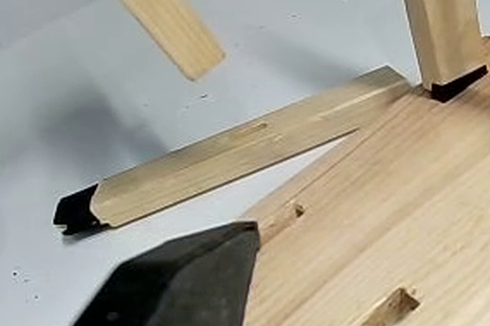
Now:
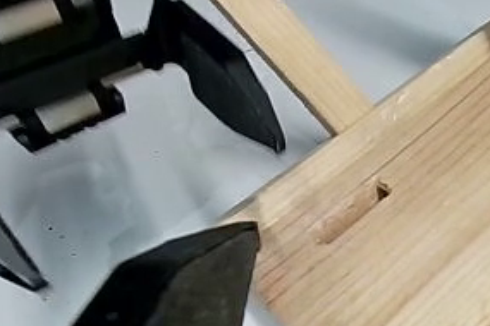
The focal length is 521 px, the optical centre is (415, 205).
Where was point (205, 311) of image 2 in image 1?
on the gripper
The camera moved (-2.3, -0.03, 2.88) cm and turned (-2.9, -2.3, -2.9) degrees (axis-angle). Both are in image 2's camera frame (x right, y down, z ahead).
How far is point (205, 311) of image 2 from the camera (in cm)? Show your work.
Same point in image 1: it moves with the camera, so can't triangulate
Depth ≈ 8.0 cm
